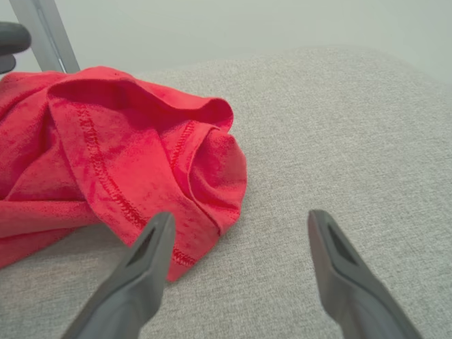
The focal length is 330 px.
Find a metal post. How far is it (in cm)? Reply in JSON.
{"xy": [32, 5], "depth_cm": 59.2}
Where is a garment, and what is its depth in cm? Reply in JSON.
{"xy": [66, 147], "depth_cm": 16.4}
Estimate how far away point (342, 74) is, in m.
0.36
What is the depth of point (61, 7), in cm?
60.9
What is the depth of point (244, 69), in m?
0.39
